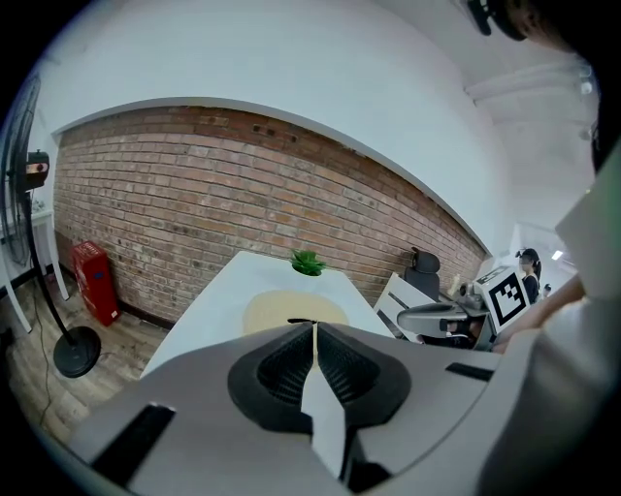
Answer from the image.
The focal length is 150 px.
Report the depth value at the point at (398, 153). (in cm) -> 63.2 centimetres
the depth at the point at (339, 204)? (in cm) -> 78.6 centimetres
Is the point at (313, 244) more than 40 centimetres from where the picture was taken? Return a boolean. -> True
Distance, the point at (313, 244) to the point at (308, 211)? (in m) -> 0.186 metres
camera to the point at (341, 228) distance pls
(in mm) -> 830 millimetres
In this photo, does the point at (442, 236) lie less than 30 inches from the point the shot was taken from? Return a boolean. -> False
